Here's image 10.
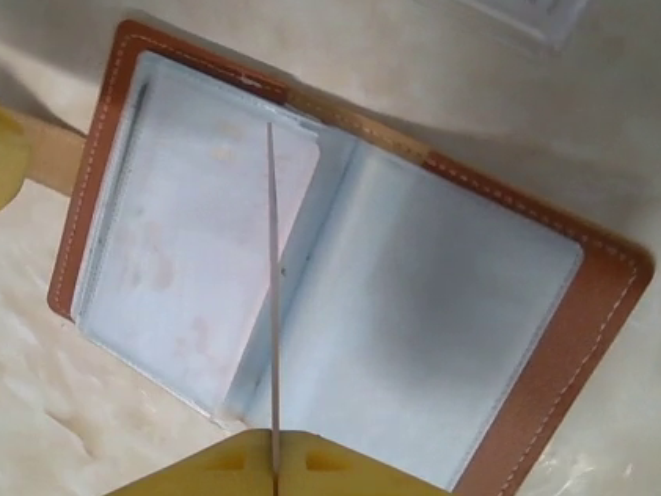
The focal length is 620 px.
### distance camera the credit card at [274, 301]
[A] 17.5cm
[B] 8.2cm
A

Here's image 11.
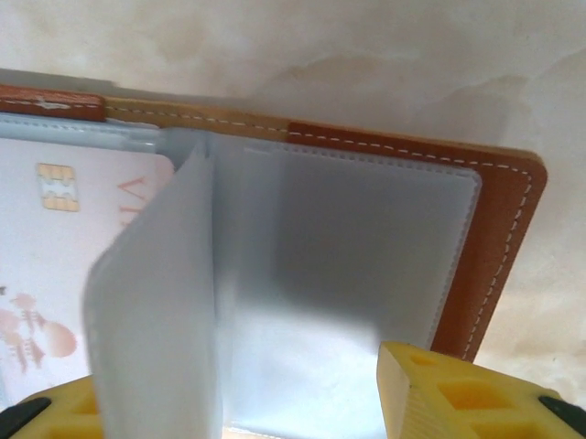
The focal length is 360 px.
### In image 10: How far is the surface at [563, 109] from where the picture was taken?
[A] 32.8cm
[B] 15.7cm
B

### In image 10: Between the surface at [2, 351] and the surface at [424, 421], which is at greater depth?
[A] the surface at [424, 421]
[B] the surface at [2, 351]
B

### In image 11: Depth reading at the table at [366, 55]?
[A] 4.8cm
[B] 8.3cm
B

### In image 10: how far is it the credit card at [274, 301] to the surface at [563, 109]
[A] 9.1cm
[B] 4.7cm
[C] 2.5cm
A

